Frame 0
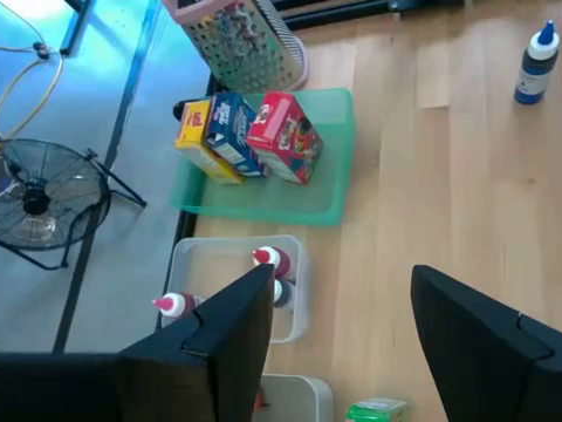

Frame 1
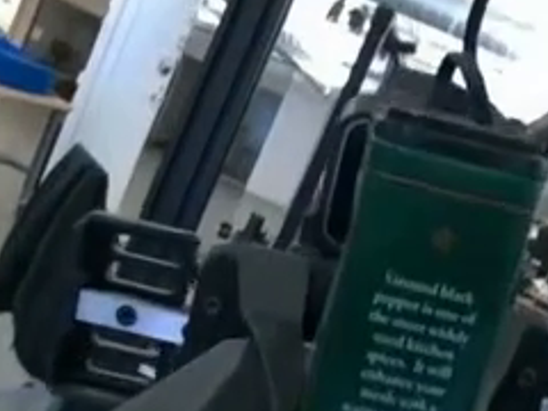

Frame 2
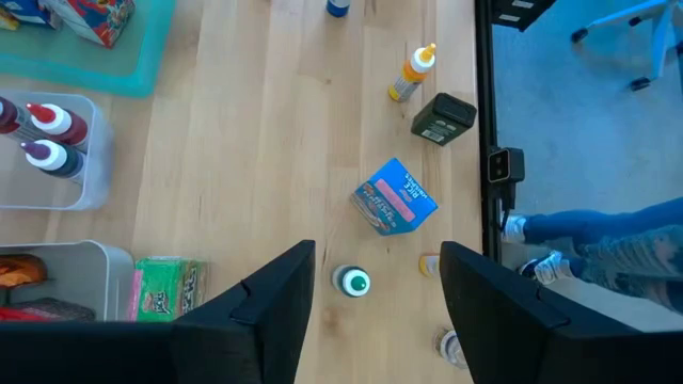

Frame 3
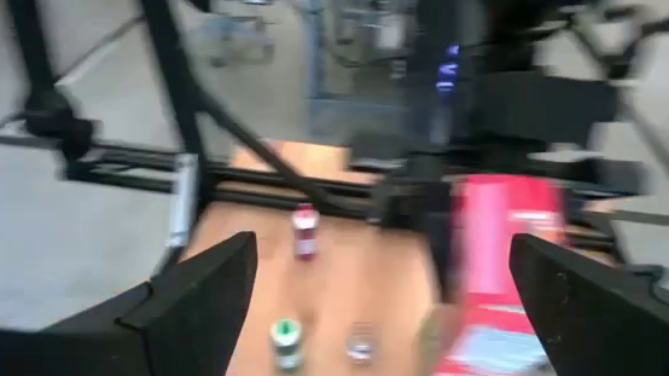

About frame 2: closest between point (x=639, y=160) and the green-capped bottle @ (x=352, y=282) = The green-capped bottle @ (x=352, y=282).
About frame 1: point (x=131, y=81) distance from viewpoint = 5.05 m.
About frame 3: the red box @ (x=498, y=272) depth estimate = 0.16 m.
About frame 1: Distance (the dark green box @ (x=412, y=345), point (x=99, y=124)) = 5.10 m.
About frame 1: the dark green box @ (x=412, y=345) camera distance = 0.13 m.
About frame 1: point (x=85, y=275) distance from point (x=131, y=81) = 4.97 m.
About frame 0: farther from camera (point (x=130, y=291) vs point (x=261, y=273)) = Point (x=130, y=291).
